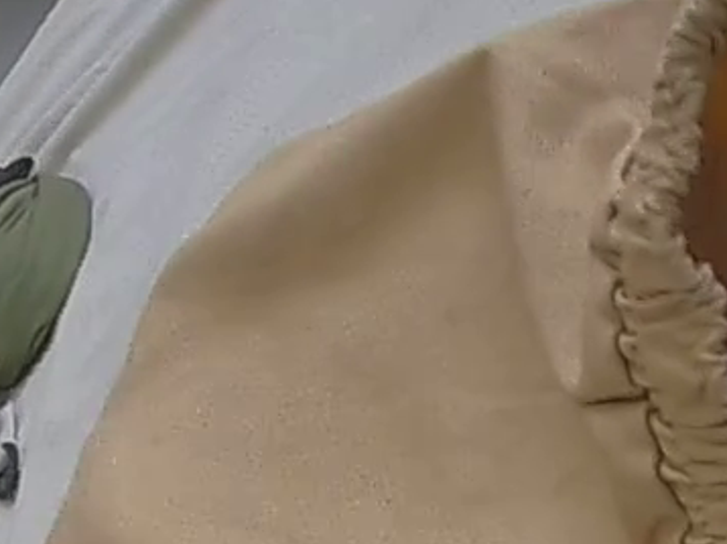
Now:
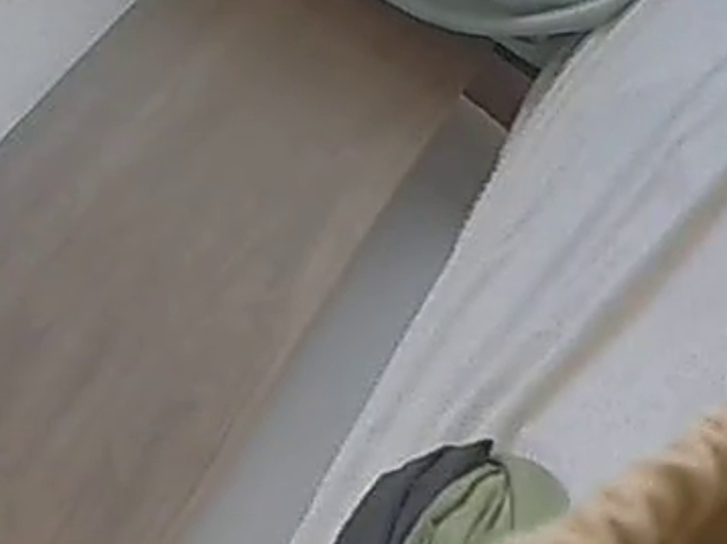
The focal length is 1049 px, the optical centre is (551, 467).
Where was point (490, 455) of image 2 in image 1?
[26, 171]
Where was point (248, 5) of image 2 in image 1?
out of view
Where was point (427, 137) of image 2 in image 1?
out of view
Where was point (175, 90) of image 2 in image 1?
out of view
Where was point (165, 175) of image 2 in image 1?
out of view
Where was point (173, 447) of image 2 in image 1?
out of view
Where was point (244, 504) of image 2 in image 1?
out of view
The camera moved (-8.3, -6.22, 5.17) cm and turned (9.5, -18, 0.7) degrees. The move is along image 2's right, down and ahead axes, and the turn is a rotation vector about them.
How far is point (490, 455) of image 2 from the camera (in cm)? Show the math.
Same point in image 1: (26, 171)
Lens distortion: too large to triangulate
Estimated depth ≈ 61.8 cm
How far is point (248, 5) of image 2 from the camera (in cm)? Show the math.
Same point in image 1: out of view, so can't triangulate
Estimated depth ≈ 122.7 cm
